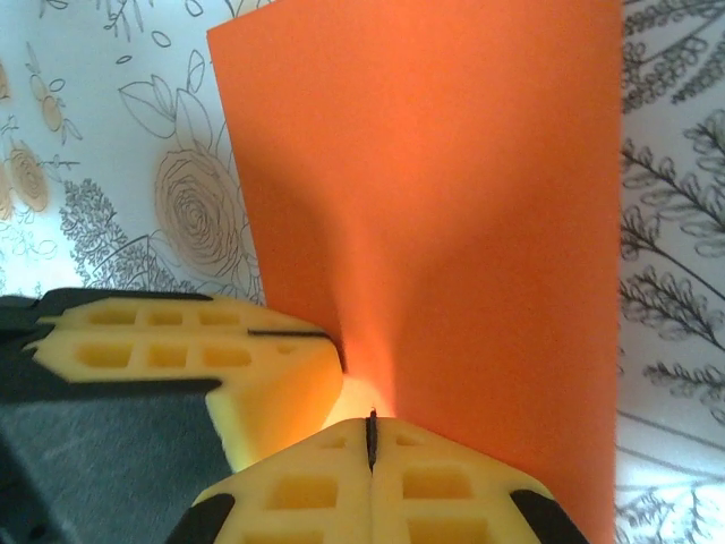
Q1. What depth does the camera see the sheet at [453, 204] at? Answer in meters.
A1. approx. 0.088m

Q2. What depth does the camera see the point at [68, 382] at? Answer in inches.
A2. approx. 3.1in

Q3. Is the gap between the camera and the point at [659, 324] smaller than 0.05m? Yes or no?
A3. no

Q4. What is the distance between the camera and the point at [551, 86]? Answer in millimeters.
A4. approx. 72mm

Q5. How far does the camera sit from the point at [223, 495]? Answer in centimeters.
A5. approx. 6.2cm

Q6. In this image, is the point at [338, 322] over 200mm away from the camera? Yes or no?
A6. no

